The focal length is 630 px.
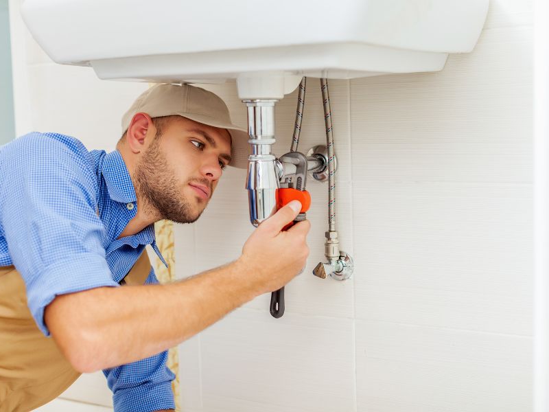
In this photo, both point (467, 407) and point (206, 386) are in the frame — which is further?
point (206, 386)

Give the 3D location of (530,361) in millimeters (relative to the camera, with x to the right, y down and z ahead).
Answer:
(420, 255, 1041)

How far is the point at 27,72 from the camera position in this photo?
1543mm

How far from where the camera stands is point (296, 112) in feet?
3.81

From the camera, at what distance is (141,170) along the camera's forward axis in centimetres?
109

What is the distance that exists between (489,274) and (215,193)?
1.80 ft

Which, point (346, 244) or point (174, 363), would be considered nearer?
point (346, 244)

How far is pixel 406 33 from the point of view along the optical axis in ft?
2.54

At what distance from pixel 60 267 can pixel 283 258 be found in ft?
1.03

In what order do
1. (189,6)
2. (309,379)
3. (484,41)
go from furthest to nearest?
(309,379), (484,41), (189,6)

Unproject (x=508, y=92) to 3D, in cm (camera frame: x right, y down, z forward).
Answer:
(37, -18, 100)

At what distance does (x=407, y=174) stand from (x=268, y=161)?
0.28 m

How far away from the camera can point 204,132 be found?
109 cm

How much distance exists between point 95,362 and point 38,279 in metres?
0.13

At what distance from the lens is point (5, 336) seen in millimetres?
1038

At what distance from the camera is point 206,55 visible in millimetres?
806

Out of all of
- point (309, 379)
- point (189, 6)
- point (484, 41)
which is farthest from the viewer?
point (309, 379)

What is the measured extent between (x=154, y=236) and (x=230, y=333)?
28cm

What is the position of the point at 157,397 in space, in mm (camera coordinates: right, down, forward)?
(-225, 369, 1220)

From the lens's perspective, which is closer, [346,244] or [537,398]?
[537,398]

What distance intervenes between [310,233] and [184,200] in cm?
26

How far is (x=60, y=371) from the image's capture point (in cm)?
115

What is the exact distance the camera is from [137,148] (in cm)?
110
